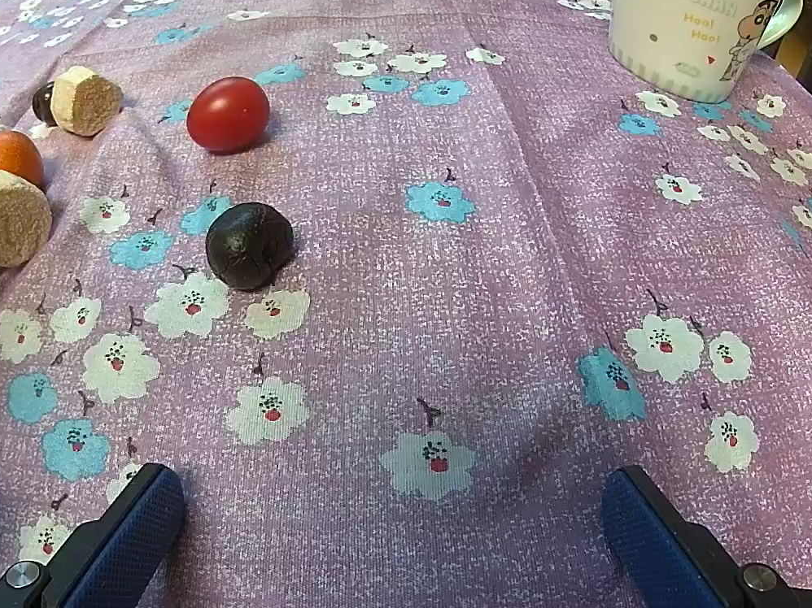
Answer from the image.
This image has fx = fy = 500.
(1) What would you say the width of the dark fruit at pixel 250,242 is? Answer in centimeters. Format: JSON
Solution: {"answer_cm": 2.5}
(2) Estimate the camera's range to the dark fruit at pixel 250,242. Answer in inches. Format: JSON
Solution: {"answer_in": 5.2}
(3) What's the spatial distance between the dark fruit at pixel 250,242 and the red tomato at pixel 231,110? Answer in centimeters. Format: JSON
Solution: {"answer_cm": 6.7}
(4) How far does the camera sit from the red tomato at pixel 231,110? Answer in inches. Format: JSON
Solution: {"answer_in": 6.5}
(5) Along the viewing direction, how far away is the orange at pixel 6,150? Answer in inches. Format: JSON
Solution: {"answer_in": 5.9}
